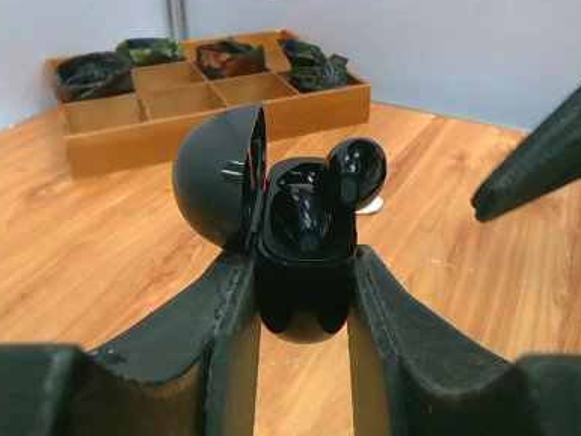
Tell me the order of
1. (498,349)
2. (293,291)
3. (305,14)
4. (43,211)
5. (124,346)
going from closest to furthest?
(124,346)
(293,291)
(498,349)
(43,211)
(305,14)

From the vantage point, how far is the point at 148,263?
490 mm

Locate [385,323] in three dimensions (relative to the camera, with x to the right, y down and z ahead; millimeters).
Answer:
(15, 16, 91)

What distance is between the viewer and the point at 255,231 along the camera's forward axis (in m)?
0.12

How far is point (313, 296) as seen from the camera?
0.11m

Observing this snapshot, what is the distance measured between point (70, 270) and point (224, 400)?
439 mm

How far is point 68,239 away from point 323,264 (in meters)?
0.46

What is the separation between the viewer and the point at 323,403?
0.37 metres

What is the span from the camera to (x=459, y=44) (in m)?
0.77

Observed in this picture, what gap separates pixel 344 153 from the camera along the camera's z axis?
0.419 ft

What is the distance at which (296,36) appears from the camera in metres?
0.87

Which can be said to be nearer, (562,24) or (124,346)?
(124,346)

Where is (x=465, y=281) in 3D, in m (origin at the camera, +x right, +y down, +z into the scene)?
(0.139, 0.050, 0.466)

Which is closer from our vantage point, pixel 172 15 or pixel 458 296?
pixel 458 296

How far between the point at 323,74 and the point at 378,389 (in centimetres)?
64.1

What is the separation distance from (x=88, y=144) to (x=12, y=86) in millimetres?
230

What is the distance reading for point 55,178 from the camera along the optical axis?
0.61 metres

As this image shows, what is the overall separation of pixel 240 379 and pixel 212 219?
0.101 feet

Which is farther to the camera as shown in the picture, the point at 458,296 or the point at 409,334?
the point at 458,296

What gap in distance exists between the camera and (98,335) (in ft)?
1.39

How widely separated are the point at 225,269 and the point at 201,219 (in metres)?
0.01

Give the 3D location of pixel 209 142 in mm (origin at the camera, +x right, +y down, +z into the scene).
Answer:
(-16, -15, 120)

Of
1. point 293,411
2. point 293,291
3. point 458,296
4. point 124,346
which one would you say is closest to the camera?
point 124,346
